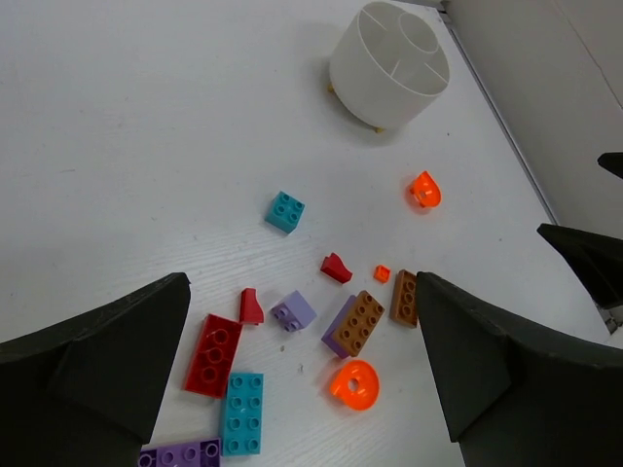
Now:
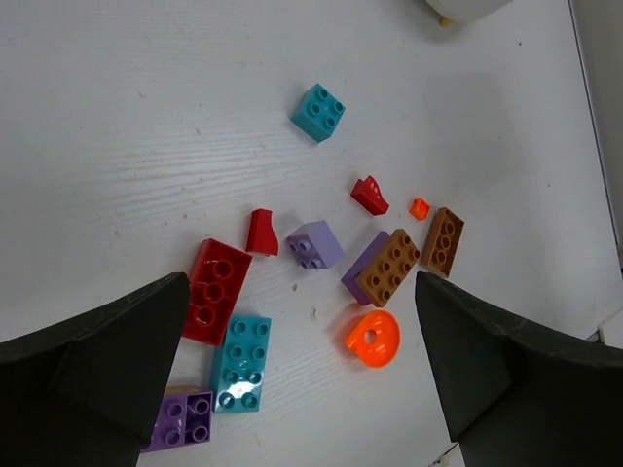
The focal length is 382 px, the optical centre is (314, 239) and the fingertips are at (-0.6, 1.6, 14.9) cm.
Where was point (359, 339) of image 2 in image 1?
[342, 386]
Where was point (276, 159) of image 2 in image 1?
[257, 250]
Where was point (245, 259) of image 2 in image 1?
[238, 327]
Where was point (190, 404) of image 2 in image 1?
[202, 449]
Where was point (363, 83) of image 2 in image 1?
[318, 184]
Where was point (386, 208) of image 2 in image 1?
[350, 276]
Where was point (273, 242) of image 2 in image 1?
[259, 313]
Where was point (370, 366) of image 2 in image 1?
[356, 410]
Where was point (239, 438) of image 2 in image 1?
out of view
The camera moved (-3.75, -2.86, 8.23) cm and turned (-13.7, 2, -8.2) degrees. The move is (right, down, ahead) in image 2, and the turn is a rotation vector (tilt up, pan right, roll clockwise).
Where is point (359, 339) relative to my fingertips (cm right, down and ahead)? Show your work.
Match in image 1: (342, 386)
Lens distortion: small
Corrected for the turn = (342, 386) rotated by (13.7, -2, 8.2) degrees = (314, 290)
Disparity in y = 290 − 339 = -49 px
Pixels from centre = 290 − 239 = 51 px
Depth = (focal length × move down − pixels from centre × move ahead) ÷ disparity = (382 × (-2.86) − 51 × 8.23) ÷ (-49) = (-1092.52 − 419.73) ÷ (-49) = -1512.25 ÷ (-49) = 30.9 cm
Right of the camera = (x − centre x) × depth ÷ focal length = (359 − 314) × 30.9 ÷ 382 = 3.6 cm
Down from the camera = (y − centre y) × depth ÷ focal length = (339 − 239) × 30.9 ÷ 382 = 8.1 cm
From the fingertips = (right, down, depth) − fingertips = (3.6, 8.1, 30.9) − (-0.6, 1.6, 14.9) = (4.2, 6.5, 16.0) cm
Would the fingertips close on that exact spot? no
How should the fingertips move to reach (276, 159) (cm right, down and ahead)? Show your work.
Match in image 1: (257, 250)
Lens distortion: small
Corrected for the turn = (257, 250) rotated by (13.7, -2, 8.2) degrees = (247, 148)
Disparity in x = 247 − 276 = -29 px
Pixels from centre = 247 − 314 = -67 px
Depth = (focal length × move right − pixels from centre × move ahead) ÷ disparity = (382 × (-3.75) − (-67) × 8.23) ÷ (-29) = (-1432.5 − (-551.41)) ÷ (-29) = -881.09 ÷ (-29) = 30.4 cm
Right of the camera = (x − centre x) × depth ÷ focal length = (276 − 314) × 30.4 ÷ 382 = -3.0 cm
Down from the camera = (y − centre y) × depth ÷ focal length = (159 − 239) × 30.4 ÷ 382 = -6.4 cm
From the fingertips = (right, down, depth) − fingertips = (-3.0, -6.4, 30.4) − (-0.6, 1.6, 14.9) = (-2.4, -8.0, 15.5) cm
Would the fingertips close on that exact spot? no
